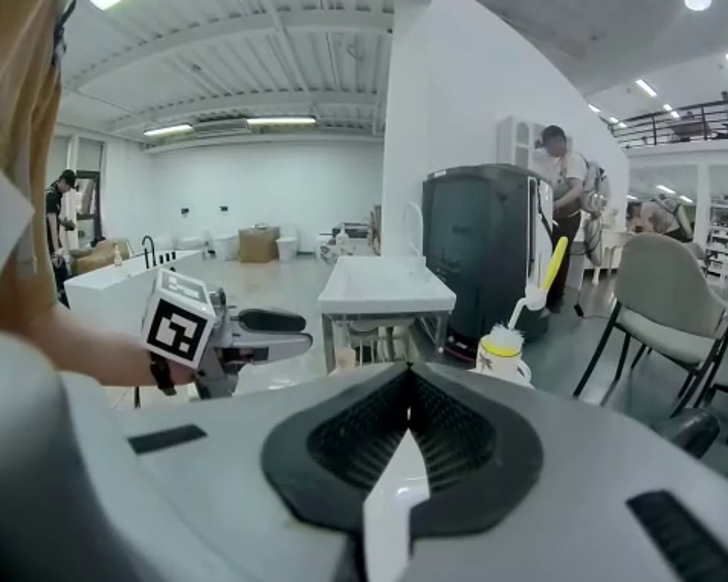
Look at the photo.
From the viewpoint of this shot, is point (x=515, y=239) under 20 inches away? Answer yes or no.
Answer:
No
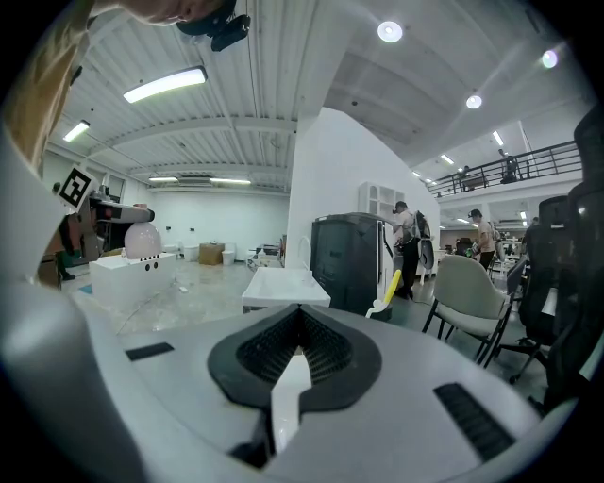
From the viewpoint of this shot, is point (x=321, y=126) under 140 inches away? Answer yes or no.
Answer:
Yes
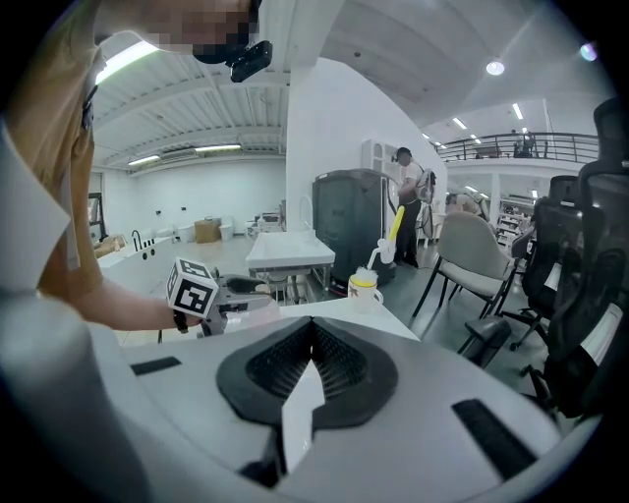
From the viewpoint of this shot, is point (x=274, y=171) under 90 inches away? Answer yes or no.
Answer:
No
